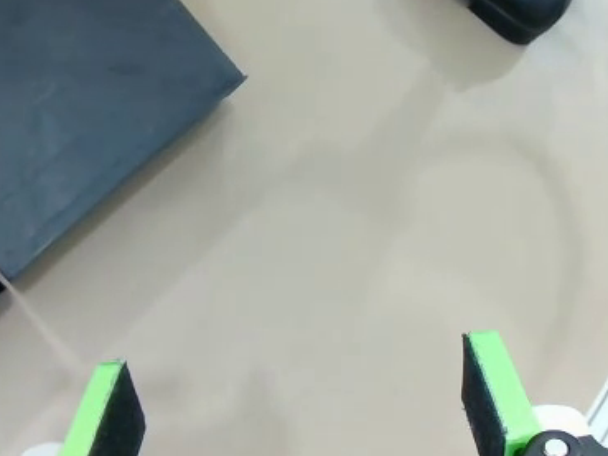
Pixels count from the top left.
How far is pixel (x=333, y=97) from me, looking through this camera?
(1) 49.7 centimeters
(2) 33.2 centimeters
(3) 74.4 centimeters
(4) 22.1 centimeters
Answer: 1
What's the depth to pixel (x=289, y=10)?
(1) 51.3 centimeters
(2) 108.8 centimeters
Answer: 1
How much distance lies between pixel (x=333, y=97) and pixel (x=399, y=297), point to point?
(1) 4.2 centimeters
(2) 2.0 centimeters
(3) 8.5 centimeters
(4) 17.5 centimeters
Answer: 4
